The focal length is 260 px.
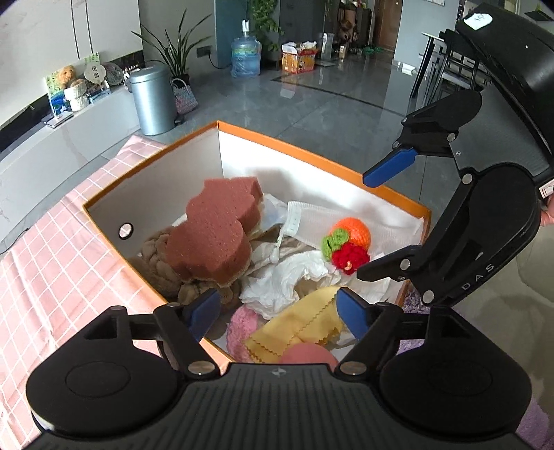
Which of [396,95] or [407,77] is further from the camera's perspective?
[407,77]

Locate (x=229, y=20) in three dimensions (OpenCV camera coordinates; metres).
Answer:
(-0.434, -1.895, 1.718)

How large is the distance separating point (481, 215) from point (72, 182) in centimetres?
158.2

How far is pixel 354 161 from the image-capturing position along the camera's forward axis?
3.999 feet

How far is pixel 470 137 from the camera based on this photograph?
0.118m

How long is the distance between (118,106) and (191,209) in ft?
4.810

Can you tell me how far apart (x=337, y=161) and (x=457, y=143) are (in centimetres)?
113.3

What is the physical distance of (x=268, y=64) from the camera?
2.262 metres

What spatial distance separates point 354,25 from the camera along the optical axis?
132.32 inches

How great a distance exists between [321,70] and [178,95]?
5.633ft

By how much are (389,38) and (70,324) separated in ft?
19.828

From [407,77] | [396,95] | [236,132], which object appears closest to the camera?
[236,132]

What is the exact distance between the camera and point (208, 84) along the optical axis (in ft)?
6.221

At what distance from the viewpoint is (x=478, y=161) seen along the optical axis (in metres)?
0.110

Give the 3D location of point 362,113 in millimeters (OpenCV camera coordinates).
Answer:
(615, -855, 1657)

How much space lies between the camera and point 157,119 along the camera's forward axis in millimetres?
1279

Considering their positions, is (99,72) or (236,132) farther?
(99,72)

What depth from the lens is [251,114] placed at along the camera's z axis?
151.7cm

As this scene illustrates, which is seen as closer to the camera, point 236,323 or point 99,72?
point 236,323

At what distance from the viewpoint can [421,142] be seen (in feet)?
0.571

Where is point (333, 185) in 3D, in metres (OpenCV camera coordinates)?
(0.063, -0.052, 0.287)

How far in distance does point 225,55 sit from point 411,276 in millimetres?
2519

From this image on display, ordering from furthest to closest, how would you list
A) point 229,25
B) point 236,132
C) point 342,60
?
point 342,60
point 229,25
point 236,132
